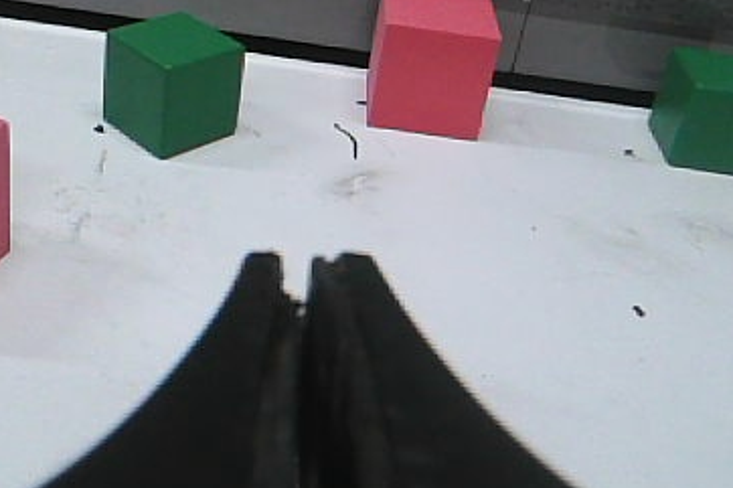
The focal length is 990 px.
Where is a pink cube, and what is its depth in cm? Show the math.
Pixel: (436, 55)
Endpoints: (370, 51), (494, 70)
Apparent span = sqrt((494 - 370)^2 + (70 - 51)^2) = 125 px
True span: about 6.5 cm
Distance = focal length * true span / apparent span = 990 * 6.5 / 125 = 51.5 cm
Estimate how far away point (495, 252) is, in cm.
43.9
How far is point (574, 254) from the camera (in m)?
0.45
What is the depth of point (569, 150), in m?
0.53
